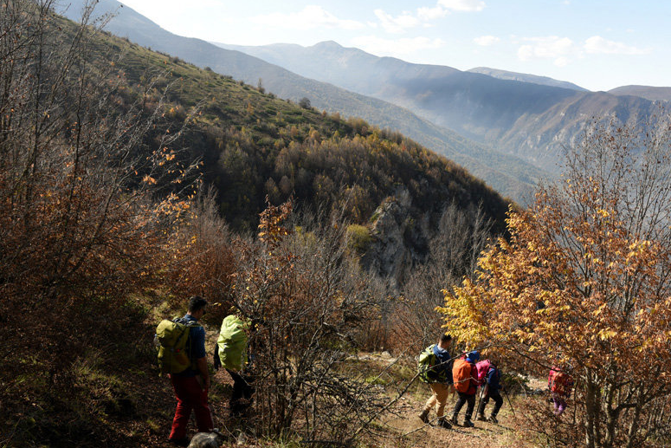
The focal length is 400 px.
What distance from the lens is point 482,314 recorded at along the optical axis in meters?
7.37

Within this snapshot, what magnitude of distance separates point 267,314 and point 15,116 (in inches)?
195

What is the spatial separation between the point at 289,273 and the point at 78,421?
2.89m

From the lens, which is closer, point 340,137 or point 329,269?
point 329,269

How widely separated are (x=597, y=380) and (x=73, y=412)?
7243 mm

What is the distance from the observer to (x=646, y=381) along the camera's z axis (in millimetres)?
6228

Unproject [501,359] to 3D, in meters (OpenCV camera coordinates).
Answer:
(3.16, 2.54, 7.62)

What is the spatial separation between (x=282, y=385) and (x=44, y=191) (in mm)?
4205

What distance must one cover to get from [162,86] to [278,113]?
22092 mm

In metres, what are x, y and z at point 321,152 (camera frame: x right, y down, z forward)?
(-1.91, -10.53, 58.35)

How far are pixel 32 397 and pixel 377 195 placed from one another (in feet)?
186

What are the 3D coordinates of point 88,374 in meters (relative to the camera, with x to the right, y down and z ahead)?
(-3.32, 2.02, 5.83)

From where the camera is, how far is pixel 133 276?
6488mm

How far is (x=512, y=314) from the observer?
6510 mm

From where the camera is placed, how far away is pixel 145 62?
51.0 metres

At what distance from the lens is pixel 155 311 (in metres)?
9.18

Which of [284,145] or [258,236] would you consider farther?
[284,145]

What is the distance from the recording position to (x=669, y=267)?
5.93 meters

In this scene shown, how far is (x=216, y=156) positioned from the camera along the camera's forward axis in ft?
159

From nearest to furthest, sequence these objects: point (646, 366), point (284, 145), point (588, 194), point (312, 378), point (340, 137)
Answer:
1. point (312, 378)
2. point (646, 366)
3. point (588, 194)
4. point (284, 145)
5. point (340, 137)

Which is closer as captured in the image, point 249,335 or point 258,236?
point 249,335

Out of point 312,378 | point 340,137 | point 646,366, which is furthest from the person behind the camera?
point 340,137

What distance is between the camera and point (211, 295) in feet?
35.1
